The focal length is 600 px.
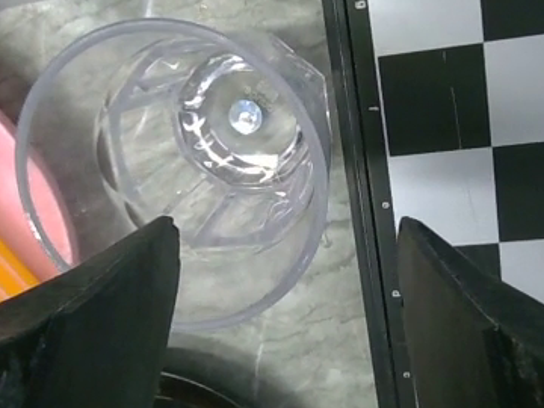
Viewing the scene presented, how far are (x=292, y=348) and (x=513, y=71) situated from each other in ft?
0.492

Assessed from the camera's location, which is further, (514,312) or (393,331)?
(393,331)

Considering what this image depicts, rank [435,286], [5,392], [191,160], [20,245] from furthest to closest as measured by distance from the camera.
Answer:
[20,245], [191,160], [435,286], [5,392]

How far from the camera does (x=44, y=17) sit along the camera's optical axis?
238 mm

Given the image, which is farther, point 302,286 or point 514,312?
point 302,286

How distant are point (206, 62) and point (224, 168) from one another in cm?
4.3

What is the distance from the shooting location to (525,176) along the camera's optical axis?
0.199 m

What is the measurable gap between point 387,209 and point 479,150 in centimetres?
3.9

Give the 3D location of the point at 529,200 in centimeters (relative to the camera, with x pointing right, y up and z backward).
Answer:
(9.0, 0.1, -20.1)

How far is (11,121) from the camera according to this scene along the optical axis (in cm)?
23.9

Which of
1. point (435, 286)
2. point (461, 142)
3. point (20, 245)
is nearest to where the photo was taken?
point (435, 286)

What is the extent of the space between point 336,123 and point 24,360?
17.1cm

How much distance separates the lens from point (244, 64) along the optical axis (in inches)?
8.95

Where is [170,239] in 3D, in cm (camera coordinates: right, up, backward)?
(-2.3, -0.8, -13.9)

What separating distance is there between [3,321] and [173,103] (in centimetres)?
16.4

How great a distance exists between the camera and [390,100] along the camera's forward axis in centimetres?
20.0

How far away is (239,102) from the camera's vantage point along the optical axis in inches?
9.18

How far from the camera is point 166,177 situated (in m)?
0.251

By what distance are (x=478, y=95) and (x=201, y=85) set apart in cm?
10.6

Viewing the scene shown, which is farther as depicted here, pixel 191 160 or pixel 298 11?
pixel 191 160

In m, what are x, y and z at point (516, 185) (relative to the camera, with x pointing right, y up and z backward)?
(0.084, 0.006, -0.201)

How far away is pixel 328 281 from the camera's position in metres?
0.252

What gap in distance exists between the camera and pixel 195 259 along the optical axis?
0.262 meters
